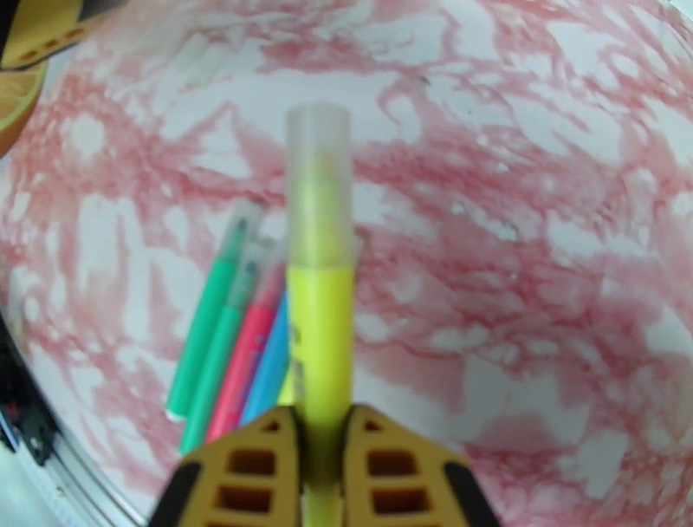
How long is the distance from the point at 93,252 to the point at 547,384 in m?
0.311

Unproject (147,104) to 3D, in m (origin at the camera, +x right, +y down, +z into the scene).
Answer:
(-0.152, -0.123, 0.259)

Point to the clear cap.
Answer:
(319, 182)

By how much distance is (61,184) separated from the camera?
0.269 meters

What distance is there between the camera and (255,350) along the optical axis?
176 millimetres

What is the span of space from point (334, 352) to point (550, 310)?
136 millimetres

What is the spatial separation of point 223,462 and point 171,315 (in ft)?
0.528

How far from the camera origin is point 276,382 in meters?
0.170

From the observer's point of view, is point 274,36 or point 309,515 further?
point 274,36

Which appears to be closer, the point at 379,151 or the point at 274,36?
the point at 379,151

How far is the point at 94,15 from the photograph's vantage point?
8.9 centimetres

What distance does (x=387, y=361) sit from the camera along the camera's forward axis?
170 mm

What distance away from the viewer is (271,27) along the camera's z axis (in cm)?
24.8

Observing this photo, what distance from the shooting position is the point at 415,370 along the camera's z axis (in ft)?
0.545

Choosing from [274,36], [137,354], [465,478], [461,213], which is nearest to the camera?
[465,478]

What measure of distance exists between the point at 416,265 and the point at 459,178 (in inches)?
2.12

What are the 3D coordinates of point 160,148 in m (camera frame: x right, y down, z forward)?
(-0.124, -0.075, 0.240)

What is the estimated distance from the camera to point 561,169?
17.0cm

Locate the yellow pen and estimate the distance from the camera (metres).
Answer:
(320, 347), 0.078 metres
